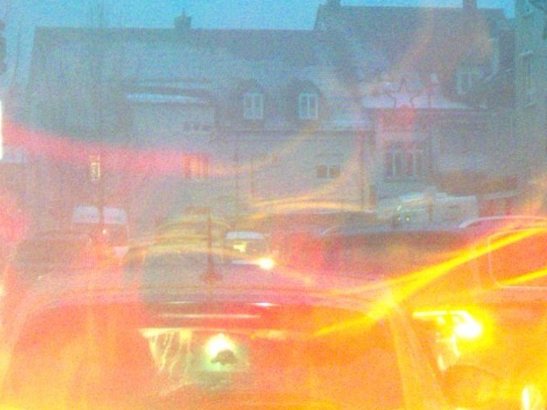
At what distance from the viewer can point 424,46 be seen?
43.9 ft

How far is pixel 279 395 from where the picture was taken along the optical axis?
7.64 metres

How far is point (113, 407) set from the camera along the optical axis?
7.70 m

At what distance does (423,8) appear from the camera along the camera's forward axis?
13428mm

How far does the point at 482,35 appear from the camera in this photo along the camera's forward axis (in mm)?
13185

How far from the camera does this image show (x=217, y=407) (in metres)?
7.75

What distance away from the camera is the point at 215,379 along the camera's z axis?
7.98 metres

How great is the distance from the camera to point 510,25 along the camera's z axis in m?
13.5
